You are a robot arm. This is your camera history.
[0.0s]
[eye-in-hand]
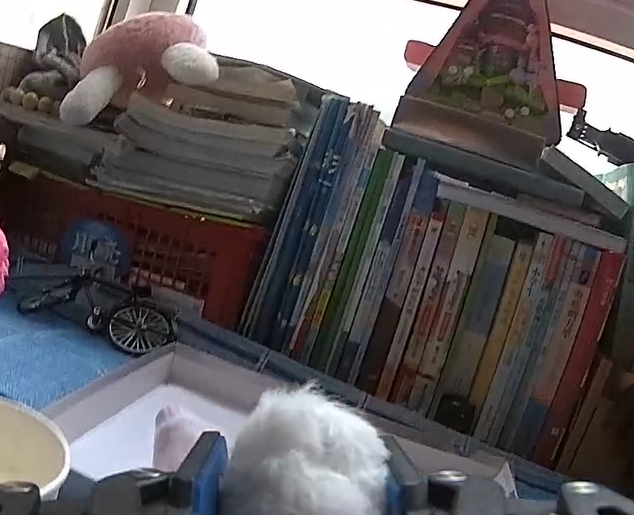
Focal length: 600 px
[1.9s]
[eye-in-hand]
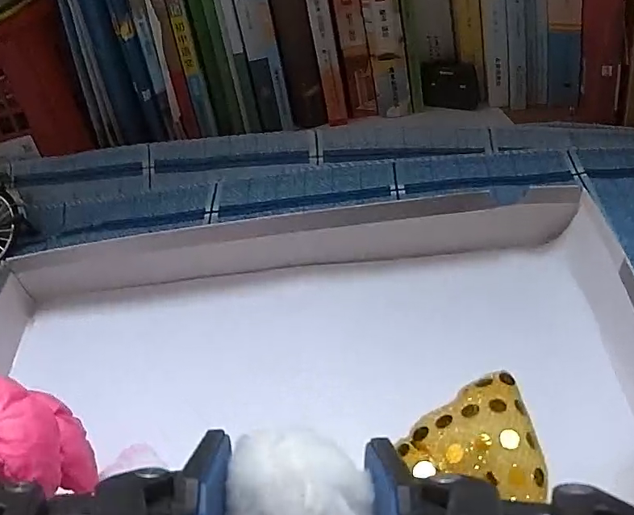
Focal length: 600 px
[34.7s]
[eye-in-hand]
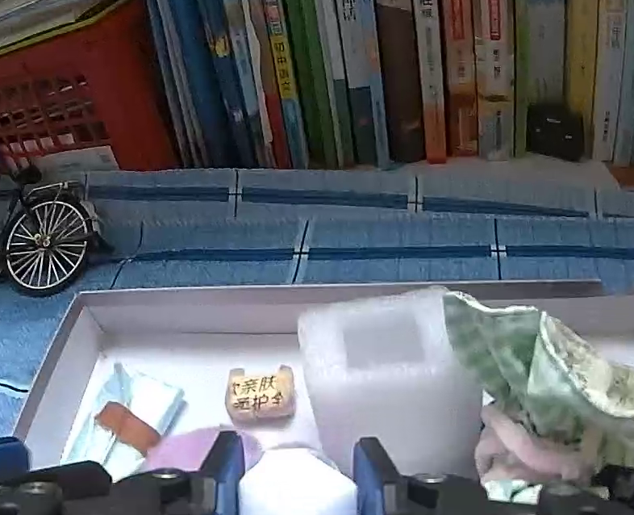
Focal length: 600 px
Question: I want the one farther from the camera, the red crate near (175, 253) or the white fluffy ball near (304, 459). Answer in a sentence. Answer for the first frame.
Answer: I'd go with the red crate.

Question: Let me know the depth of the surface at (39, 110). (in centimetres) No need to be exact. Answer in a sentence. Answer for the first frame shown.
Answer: The depth is 66 centimetres.

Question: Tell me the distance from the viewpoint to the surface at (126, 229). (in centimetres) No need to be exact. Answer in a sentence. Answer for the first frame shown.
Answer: It's roughly 65 centimetres from the lens.

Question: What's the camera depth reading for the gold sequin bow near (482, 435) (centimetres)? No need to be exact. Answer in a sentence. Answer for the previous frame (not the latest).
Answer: The gold sequin bow near (482, 435) sits about 18 centimetres away.

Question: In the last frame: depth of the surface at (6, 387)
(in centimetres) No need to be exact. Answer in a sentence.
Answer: It's 29 centimetres away.

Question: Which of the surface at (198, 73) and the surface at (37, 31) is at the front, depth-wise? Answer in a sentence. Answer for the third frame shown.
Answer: The closer one is the surface at (37, 31).

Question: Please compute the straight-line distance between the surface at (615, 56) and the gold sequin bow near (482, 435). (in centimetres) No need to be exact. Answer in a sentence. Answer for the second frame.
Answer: They're about 29 centimetres apart.

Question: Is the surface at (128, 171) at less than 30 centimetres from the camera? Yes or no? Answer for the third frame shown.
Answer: no

